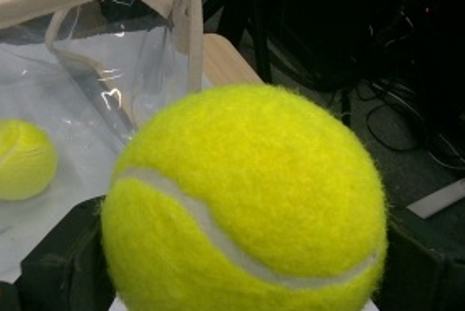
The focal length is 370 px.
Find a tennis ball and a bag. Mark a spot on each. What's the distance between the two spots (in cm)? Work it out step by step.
Tennis ball: pixel (244, 214), depth ≈ 6.1 cm
Bag: pixel (69, 63), depth ≈ 39.5 cm
Offset in the image plane ≈ 21.5 cm
Depth offset = 39.5 − 6.1 = 33.4 cm
Distance = √(offset in the image plane² + depth offset²) = √(21.5² + 33.4²) = 39.7 cm
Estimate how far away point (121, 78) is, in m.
0.420
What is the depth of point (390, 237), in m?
0.084
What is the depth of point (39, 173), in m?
0.289
